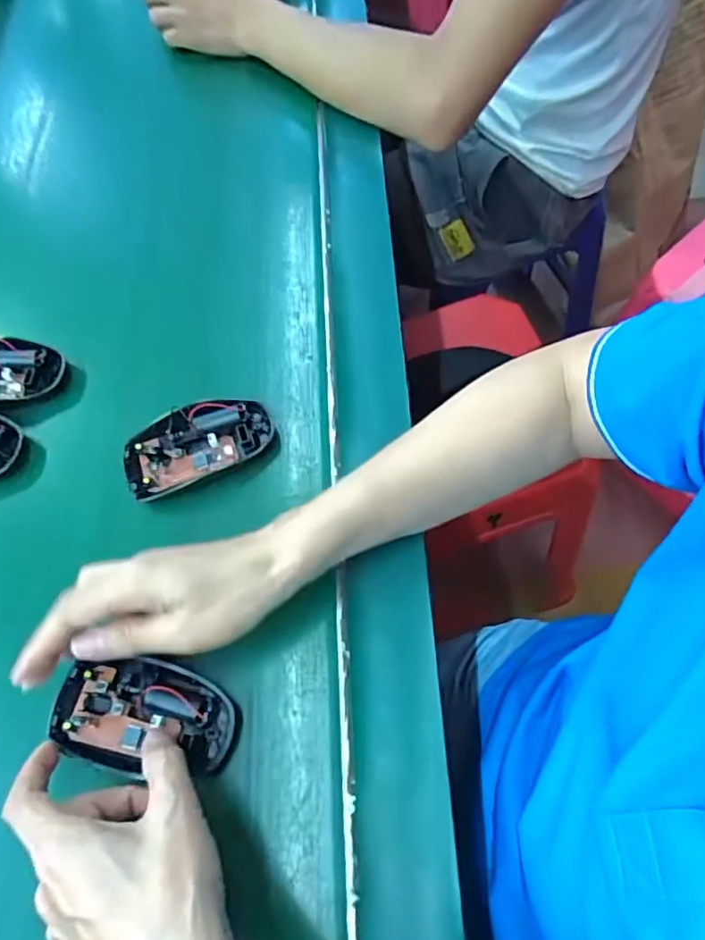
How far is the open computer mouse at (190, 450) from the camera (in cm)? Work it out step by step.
Edges: (124, 472), (269, 413)
Physical size ≈ 10.7 cm
Apparent size = sqrt((269 - 124)^2 + (472 - 413)^2) = 157 px
Focal length ≈ 600 px
Distance = focal length * physical size / apparent size = 600 * 10.7 / 157 = 40.9 cm
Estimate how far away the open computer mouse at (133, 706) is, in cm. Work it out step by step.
Edges: (59, 691), (236, 747)
Physical size ≈ 10.5 cm
Apparent size = sqrt((236 - 59)^2 + (747 - 691)^2) = 186 px
Distance = focal length * physical size / apparent size = 600 * 10.5 / 186 = 33.9 cm
